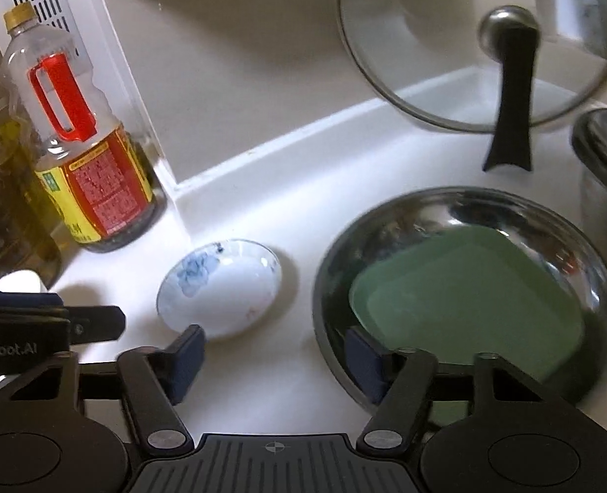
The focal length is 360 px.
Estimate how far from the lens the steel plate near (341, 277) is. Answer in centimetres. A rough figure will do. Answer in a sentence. It's roughly 25 cm from the lens.
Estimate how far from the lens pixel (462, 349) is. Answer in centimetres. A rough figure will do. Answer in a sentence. It's roughly 21 cm from the lens.
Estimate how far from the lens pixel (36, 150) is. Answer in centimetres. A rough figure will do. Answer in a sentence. It's roughly 29 cm from the lens.
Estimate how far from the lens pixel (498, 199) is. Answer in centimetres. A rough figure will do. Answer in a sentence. It's roughly 26 cm from the lens.
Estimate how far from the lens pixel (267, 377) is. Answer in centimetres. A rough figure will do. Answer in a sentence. It's roughly 23 cm from the lens.
